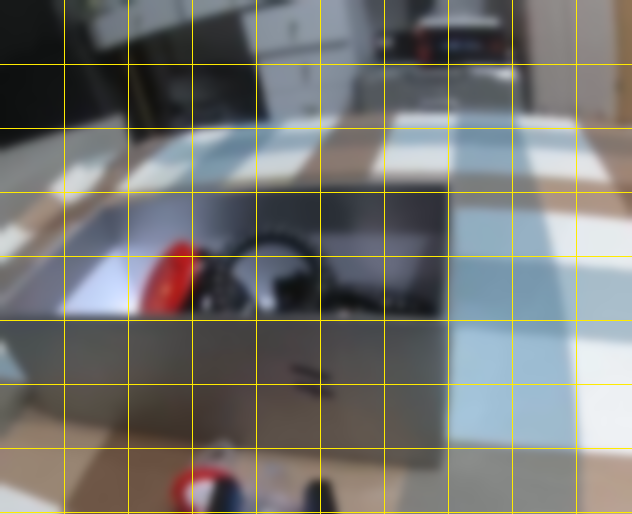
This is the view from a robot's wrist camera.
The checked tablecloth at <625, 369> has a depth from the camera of 18.0cm.
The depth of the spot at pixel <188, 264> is 19.7cm.
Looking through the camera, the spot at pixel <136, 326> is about 15.5cm away.
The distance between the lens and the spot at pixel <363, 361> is 13.8cm.
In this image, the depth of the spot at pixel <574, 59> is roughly 128.2cm.
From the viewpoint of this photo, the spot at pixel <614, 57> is 124.7cm away.
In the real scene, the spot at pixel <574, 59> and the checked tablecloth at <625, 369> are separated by 143.9cm, point to point.
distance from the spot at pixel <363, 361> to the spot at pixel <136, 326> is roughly 7.4cm
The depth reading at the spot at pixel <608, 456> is 14.7cm.
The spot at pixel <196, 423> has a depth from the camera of 17.6cm.
